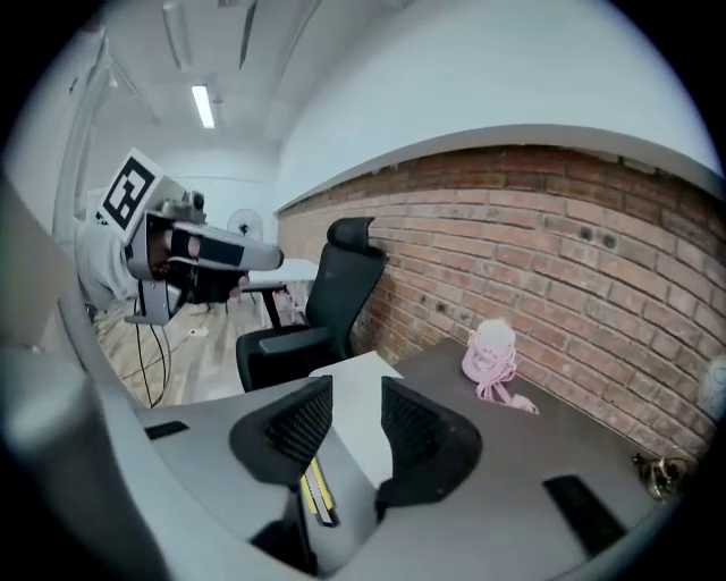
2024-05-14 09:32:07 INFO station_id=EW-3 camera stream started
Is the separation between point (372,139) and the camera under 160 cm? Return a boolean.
true
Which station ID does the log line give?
The log line gives the station ID as EW-3.
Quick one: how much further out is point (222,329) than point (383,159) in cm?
86.0
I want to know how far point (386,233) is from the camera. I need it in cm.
83.6
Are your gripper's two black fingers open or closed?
Open
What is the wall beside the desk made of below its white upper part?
Reddish-brown brick
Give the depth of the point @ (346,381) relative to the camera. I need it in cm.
25.5
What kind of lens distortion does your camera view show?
Fisheye, with dark rounded corners
